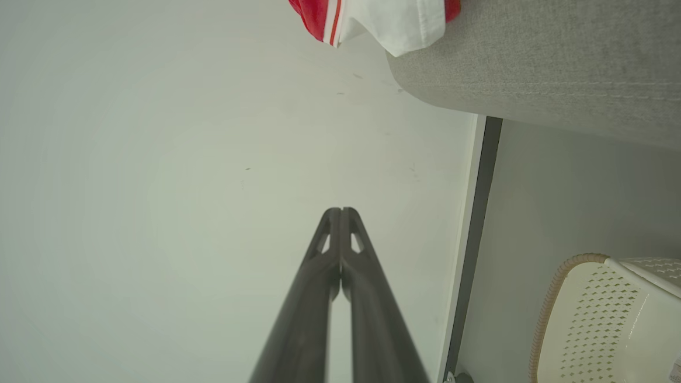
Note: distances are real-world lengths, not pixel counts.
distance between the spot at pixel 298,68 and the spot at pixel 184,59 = 21.4 cm
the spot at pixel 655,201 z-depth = 34.9 cm
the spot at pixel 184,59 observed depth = 55.2 cm
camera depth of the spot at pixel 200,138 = 61.0 cm
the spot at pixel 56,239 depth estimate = 64.1 cm
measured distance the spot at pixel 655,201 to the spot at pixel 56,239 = 113.5 cm
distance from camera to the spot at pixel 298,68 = 57.6 cm
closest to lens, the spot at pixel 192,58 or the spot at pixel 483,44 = The spot at pixel 483,44
